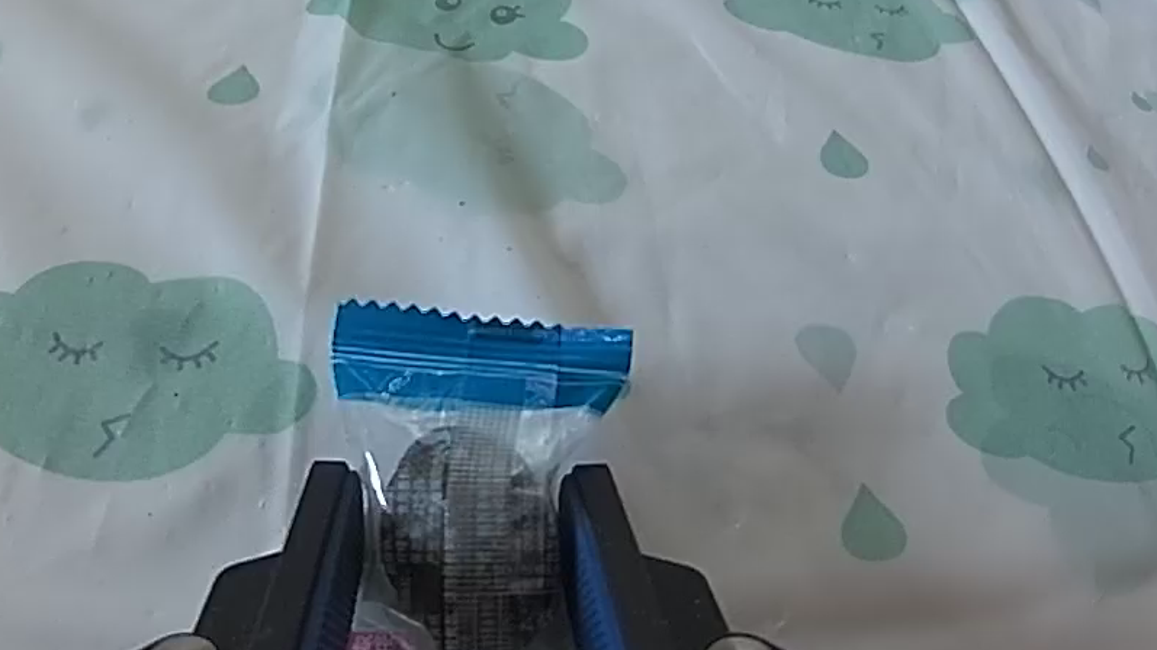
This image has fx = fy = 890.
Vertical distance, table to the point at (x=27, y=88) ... 0 millimeters
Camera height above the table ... 125 millimeters
